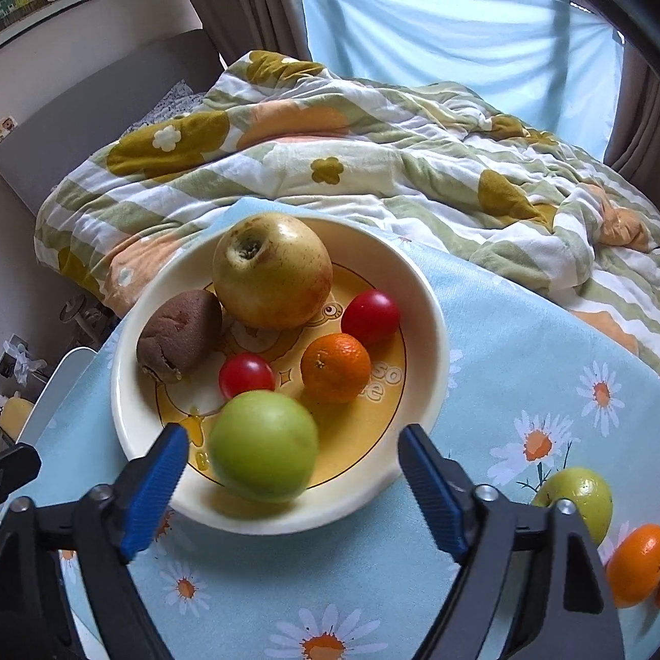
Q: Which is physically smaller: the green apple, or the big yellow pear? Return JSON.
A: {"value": "green apple"}
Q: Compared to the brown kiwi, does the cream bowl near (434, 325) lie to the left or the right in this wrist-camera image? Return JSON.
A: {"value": "right"}
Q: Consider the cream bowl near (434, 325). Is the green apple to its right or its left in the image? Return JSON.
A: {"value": "left"}
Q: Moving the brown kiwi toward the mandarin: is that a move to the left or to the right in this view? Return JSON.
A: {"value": "right"}
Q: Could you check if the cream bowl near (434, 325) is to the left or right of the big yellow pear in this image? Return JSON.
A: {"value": "right"}
